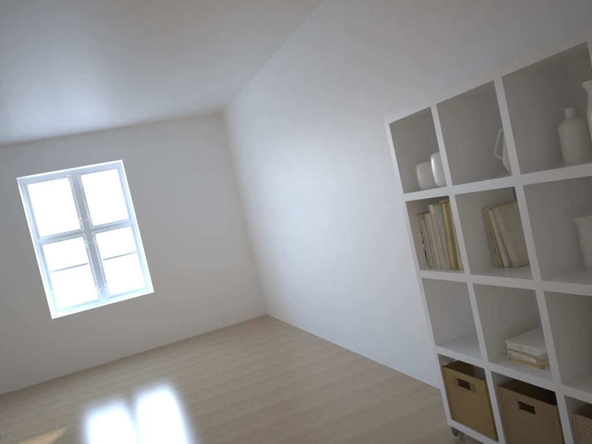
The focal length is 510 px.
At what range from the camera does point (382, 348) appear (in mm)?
4057

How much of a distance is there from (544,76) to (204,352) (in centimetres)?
467

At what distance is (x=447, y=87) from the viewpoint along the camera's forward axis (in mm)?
2691

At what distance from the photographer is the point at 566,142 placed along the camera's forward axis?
1866 millimetres

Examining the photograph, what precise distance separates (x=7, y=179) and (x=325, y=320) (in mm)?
4030

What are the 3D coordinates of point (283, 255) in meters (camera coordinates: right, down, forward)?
(-0.14, 0.28, 5.78)

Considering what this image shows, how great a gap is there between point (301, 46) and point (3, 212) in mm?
4061

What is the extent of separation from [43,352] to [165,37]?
4.19 m

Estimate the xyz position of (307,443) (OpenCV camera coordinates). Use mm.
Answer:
(68, 1280, 3071)

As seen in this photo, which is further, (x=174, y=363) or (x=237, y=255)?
(x=237, y=255)

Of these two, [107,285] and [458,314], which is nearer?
[458,314]

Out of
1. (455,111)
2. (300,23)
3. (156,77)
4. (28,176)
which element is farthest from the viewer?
(28,176)

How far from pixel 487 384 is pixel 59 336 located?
527cm

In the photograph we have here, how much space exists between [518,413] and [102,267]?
5.48 metres

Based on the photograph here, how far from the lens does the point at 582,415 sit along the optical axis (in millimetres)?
1962

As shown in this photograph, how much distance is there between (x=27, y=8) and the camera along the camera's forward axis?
2830 millimetres

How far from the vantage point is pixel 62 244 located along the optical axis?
6.37 meters

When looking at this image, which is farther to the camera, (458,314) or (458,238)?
(458,314)

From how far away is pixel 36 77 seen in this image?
3.93 m

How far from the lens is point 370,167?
3.60 meters

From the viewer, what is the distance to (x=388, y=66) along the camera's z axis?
10.3ft

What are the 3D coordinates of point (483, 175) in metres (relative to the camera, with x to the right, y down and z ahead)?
(0.86, -0.25, 2.35)

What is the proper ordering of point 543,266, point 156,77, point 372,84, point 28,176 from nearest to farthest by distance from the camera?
point 543,266, point 372,84, point 156,77, point 28,176
